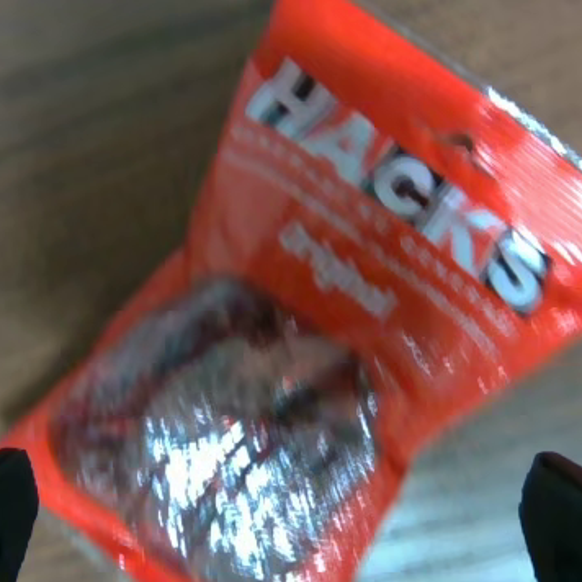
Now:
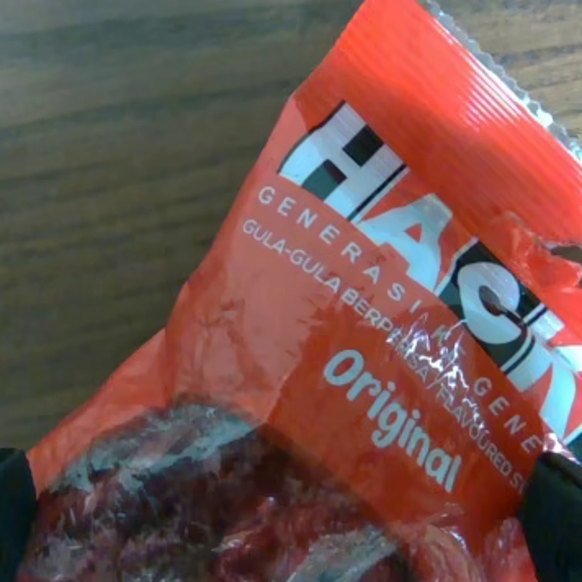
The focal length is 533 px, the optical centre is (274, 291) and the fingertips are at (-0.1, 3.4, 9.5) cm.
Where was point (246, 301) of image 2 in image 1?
[228, 206]
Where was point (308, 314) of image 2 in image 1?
[270, 210]
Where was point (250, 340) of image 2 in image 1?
[233, 233]
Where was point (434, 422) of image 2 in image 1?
[371, 273]
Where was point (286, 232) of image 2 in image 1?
[252, 155]
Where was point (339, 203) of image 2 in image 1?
[286, 130]
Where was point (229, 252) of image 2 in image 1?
[217, 175]
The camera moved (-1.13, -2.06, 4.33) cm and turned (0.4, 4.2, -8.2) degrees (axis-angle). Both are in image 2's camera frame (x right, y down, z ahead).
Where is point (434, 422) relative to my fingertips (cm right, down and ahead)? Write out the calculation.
Same point in image 1: (371, 273)
Lens distortion: small
Without the rotation = (371, 273) rotated by (-0.4, -4.2, 8.2) degrees = (333, 288)
Shift in y = 288 - 422 = -134 px
Pixels from centre = 288 - 291 = -3 px
Depth = (focal length * move down - pixels from centre * move ahead) / shift = (533 * (-2.06) - (-3) * 4.33) / (-134) = (-1097.98 - (-12.99)) / (-134) = -1084.99 / (-134) = 8.1 cm
Right of the camera = (x - centre x) * depth / focal length = (434 - 274) * 8.1 / 533 = 2.4 cm
Down from the camera = (y - centre y) * depth / focal length = (422 - 291) * 8.1 / 533 = 2.0 cm
Offset = (right, down, depth) - fingertips = (2.4, 2.0, 8.1) - (-0.1, 3.4, 9.5) = (2.5, -1.4, -1.4) cm
Between the fingers? no
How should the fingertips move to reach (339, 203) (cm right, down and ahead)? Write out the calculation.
Same point in image 1: (286, 130)
Lens distortion: small
Without the rotation = (286, 130) rotated by (-0.4, -4.2, 8.2) degrees = (270, 135)
Shift in x = 270 - 339 = -69 px
Pixels from centre = 270 - 274 = -4 px
Depth = (focal length * move right - pixels from centre * move ahead) / shift = (533 * (-1.13) - (-4) * 4.33) / (-69) = (-602.29 - (-17.32)) / (-69) = -584.97 / (-69) = 8.5 cm
Right of the camera = (x - centre x) * depth / focal length = (339 - 274) * 8.5 / 533 = 1.0 cm
Down from the camera = (y - centre y) * depth / focal length = (203 - 291) * 8.5 / 533 = -1.4 cm
Offset = (right, down, depth) - fingertips = (1.0, -1.4, 8.5) - (-0.1, 3.4, 9.5) = (1.1, -4.8, -1.0) cm
Between the fingers? no
